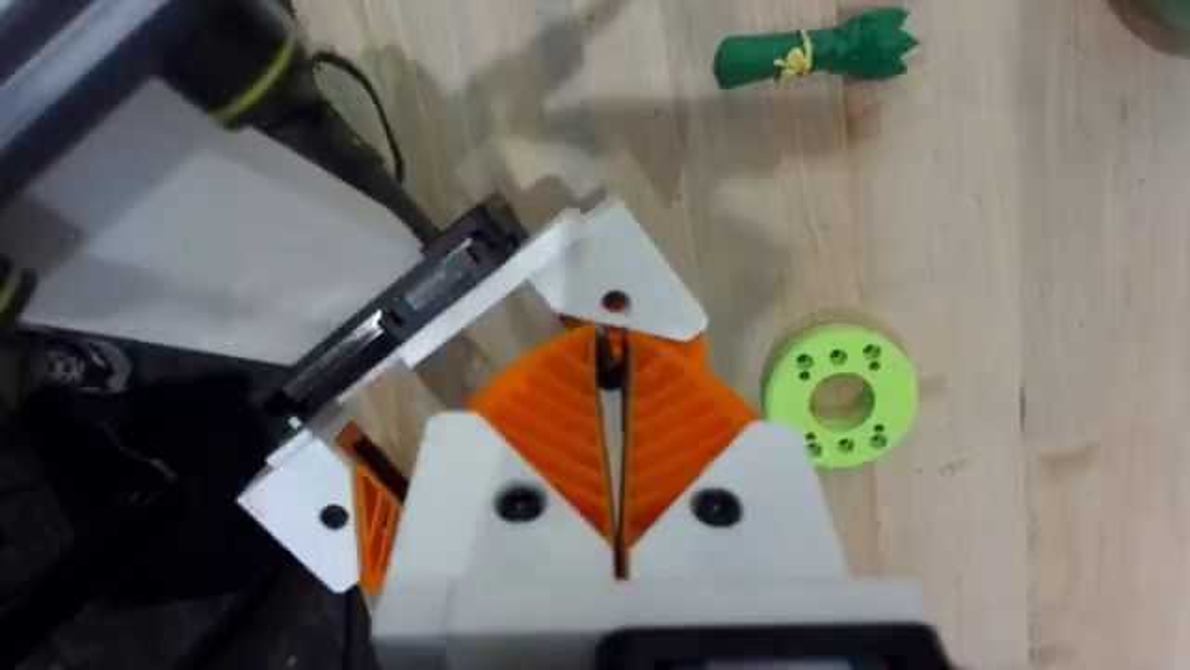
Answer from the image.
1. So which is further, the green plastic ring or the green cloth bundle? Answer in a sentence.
Seen from the camera, of the green plastic ring and the green cloth bundle the further one is the green plastic ring.
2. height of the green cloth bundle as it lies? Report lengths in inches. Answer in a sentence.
As it sits, the green cloth bundle is 1.0 inches tall.
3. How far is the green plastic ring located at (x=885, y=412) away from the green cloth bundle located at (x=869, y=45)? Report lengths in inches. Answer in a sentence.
A straight line from the green plastic ring located at (x=885, y=412) to the green cloth bundle located at (x=869, y=45) would be 8.0 inches long.
